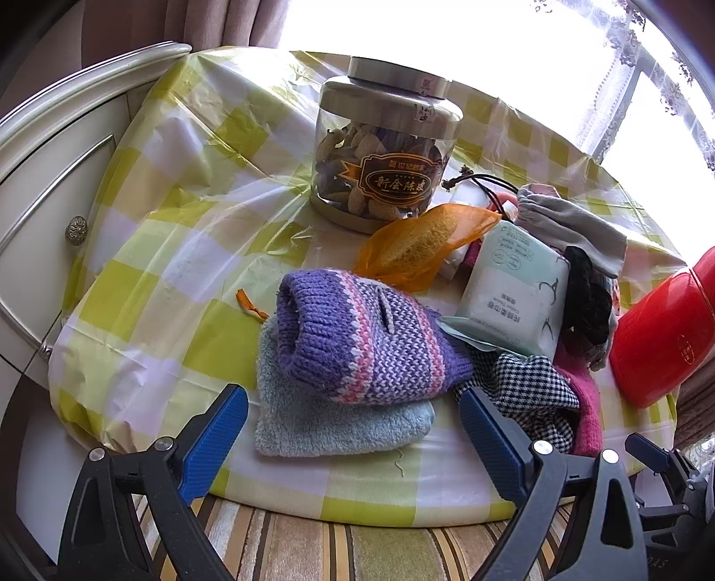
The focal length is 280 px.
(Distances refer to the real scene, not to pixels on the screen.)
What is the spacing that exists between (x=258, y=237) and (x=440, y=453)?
23.0cm

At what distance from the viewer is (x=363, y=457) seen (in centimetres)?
14.9

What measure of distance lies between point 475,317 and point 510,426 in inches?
4.41

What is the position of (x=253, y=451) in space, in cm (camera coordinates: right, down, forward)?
(-5.8, 8.3, 13.8)

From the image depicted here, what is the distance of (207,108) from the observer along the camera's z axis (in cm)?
19.7

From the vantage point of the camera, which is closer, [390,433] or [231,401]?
[231,401]

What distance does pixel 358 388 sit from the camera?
0.398 ft

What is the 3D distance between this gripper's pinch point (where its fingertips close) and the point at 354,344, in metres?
0.022

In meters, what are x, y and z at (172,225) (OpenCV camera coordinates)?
(-0.156, -0.073, 0.194)

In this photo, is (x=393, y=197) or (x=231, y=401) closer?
(x=231, y=401)

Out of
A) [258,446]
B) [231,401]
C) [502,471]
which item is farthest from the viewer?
[258,446]

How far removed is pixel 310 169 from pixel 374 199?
0.442 ft

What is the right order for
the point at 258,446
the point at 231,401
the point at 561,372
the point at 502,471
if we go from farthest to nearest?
the point at 561,372 → the point at 258,446 → the point at 231,401 → the point at 502,471

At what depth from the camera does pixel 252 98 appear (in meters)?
0.229

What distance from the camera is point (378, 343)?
0.135m

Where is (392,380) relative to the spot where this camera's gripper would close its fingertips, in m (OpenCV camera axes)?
(0.020, 0.000, 0.001)

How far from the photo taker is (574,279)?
0.555 ft

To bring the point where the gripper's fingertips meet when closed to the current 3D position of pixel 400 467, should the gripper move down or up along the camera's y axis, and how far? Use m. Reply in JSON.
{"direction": "down", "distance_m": 0.063}

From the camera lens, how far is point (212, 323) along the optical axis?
17.9 cm

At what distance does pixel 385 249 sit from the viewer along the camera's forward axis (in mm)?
198

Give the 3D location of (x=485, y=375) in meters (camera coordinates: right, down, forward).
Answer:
(0.094, 0.047, 0.176)

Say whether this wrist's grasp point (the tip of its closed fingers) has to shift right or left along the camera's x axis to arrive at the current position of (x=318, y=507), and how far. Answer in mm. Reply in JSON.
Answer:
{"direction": "left", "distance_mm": 19}

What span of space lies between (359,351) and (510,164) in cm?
52.6

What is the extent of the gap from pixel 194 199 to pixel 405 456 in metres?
0.286

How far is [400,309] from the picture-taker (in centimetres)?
15.9

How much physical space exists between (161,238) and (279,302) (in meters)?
0.141

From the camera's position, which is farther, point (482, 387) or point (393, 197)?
point (393, 197)
